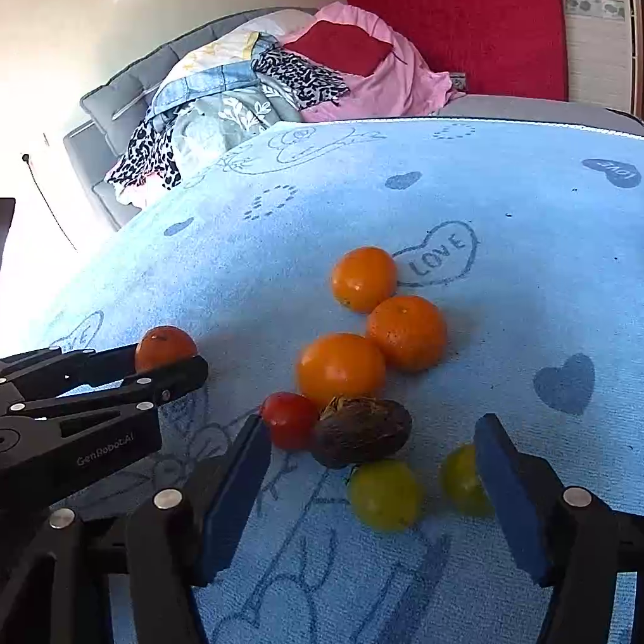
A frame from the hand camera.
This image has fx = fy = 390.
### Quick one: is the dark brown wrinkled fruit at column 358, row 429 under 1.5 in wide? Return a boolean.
True

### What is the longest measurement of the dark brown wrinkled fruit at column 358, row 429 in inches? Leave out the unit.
1.5

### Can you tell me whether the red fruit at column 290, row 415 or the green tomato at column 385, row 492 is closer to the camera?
green tomato

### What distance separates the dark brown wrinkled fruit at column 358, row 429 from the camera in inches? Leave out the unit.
5.4

